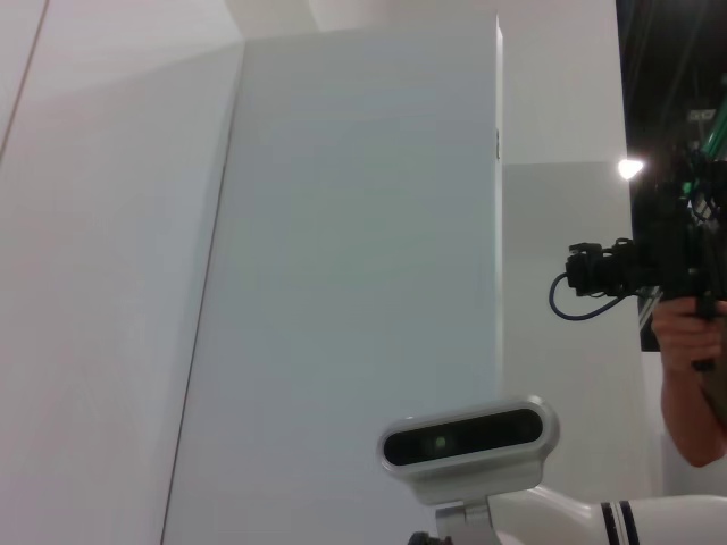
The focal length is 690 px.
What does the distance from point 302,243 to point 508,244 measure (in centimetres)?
104.4

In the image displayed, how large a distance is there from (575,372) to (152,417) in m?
1.142

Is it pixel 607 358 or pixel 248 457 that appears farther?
pixel 607 358

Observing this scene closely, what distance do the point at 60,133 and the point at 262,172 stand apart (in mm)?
338

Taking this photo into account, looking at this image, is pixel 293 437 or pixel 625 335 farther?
pixel 625 335

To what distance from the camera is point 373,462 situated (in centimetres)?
74.8

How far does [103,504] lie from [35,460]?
113 millimetres

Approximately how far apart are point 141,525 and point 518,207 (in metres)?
1.374

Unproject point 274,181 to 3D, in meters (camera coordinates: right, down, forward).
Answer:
(-0.109, -0.127, 0.928)

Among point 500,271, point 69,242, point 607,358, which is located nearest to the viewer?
point 69,242

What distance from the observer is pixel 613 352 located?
1.633m

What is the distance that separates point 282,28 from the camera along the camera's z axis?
1237 millimetres

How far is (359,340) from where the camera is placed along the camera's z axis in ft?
2.648

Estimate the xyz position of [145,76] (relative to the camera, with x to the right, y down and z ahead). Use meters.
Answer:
(-0.234, -0.222, 0.776)

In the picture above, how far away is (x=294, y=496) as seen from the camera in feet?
2.470

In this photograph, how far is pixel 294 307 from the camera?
2.768ft

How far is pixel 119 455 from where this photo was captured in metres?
0.701

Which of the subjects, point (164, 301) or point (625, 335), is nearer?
point (164, 301)

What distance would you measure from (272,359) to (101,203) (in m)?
0.265

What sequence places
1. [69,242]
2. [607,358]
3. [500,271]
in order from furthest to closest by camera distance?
[607,358] → [500,271] → [69,242]

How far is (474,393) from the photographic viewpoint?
75.3cm

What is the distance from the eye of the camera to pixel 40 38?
60.8cm

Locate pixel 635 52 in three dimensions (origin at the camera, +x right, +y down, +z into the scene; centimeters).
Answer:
(164.4, -131.3, 411.0)
